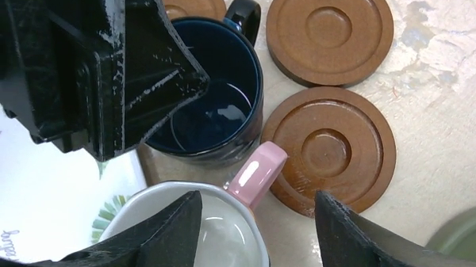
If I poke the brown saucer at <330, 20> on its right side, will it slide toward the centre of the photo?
Yes
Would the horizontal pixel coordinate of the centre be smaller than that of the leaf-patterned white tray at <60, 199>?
No
